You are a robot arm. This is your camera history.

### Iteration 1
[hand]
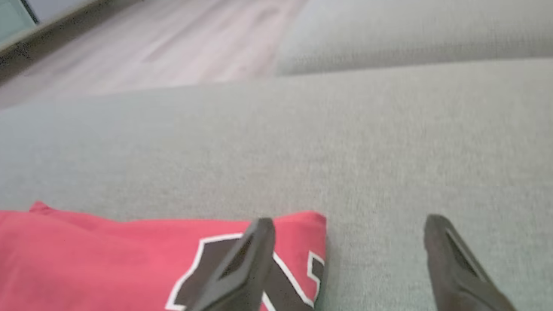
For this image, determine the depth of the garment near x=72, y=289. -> 17.7 centimeters
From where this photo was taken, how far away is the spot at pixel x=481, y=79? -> 31.5 centimeters
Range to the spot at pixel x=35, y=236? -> 21.3 centimeters
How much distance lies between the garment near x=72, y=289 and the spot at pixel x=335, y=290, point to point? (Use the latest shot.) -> 12.1 centimeters

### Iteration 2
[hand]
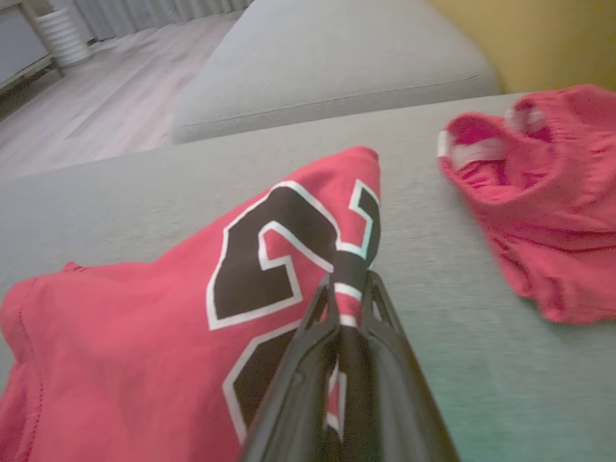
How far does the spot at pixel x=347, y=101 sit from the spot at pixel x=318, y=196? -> 42.0 centimeters
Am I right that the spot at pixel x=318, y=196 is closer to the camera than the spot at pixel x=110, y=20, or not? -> yes
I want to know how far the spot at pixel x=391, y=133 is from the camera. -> 29.3 centimeters
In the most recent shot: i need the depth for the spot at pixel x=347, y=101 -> 48.2 centimeters
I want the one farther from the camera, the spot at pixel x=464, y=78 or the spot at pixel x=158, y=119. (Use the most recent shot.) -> the spot at pixel x=158, y=119
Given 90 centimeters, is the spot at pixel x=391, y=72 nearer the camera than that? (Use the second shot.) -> yes
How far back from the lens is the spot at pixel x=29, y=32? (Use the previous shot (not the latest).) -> 222.8 centimeters
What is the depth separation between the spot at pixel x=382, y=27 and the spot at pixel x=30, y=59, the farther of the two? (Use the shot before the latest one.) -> 182.3 centimeters
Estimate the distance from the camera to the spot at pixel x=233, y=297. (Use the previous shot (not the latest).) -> 8.0 centimeters
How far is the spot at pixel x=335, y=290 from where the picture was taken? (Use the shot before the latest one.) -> 18.0 centimeters
